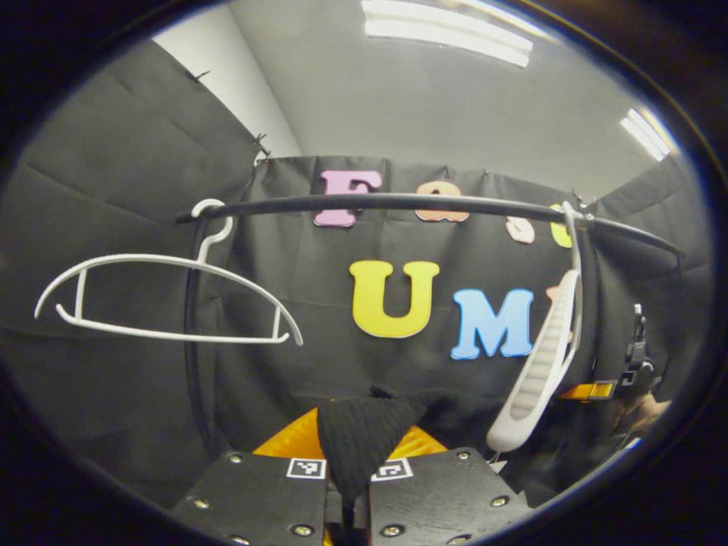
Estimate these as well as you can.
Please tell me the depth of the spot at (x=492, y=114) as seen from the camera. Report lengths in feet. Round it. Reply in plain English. 5 ft.
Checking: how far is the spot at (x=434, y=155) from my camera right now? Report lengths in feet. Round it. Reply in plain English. The spot at (x=434, y=155) sits about 7 ft away.
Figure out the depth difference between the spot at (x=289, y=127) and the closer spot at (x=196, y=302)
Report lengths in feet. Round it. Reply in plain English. Around 6 ft, I think.
